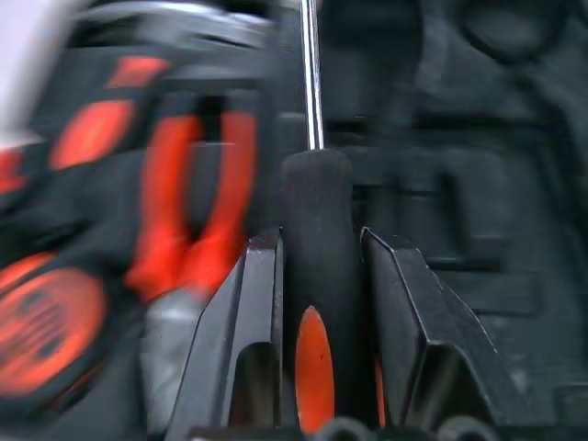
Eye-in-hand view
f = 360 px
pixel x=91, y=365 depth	15.0 centimetres
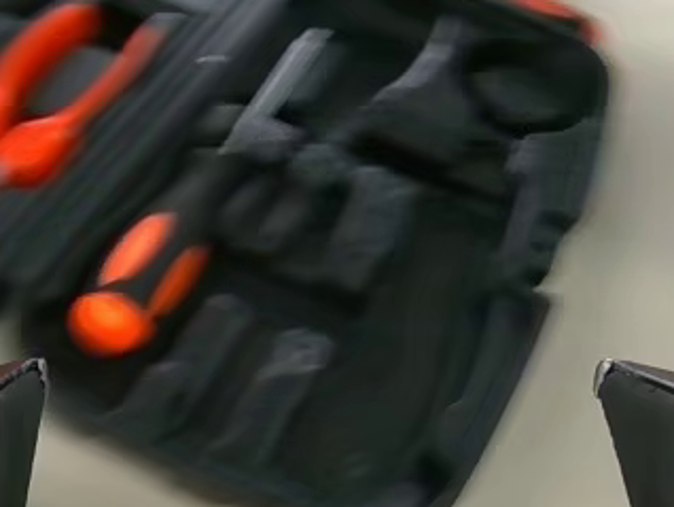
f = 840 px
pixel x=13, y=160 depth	27.3 centimetres
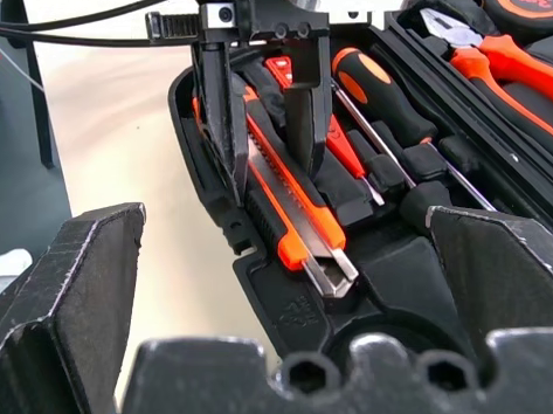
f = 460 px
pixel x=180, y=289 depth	23.3 centimetres
